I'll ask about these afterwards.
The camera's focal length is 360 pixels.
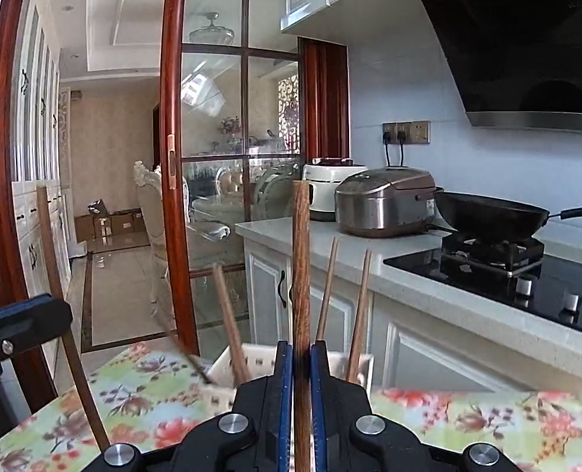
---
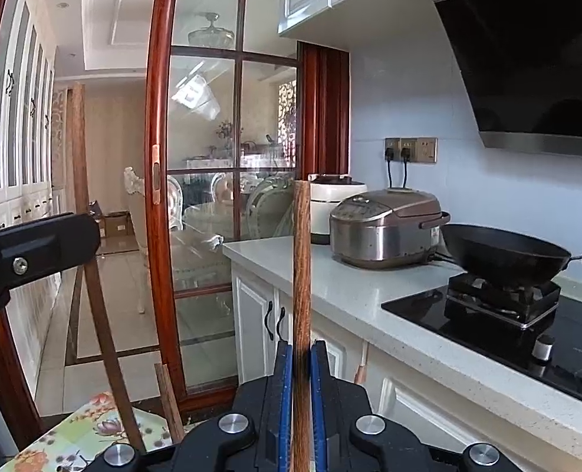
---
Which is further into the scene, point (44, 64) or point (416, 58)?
Point (44, 64).

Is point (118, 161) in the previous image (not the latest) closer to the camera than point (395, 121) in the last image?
No.

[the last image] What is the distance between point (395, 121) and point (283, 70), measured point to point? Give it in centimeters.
56 cm.

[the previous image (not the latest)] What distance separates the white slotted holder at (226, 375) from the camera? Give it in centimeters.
34 cm.

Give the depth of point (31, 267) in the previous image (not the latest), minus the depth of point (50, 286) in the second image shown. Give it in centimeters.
-105 cm.

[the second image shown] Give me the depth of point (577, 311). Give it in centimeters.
63 cm.

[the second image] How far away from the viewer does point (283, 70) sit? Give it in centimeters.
151 cm.

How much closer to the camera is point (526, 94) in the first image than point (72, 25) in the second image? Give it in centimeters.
165 cm.

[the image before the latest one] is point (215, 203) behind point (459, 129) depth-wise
Yes.

